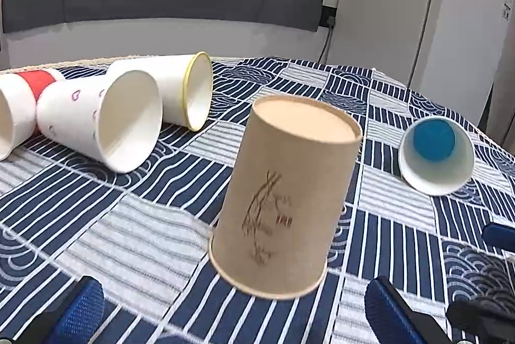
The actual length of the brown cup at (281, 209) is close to ten centimetres.
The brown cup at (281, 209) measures five centimetres across.
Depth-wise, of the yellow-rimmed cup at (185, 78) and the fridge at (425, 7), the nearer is the yellow-rimmed cup.
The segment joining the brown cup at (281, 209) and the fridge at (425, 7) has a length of ninety-six centimetres.
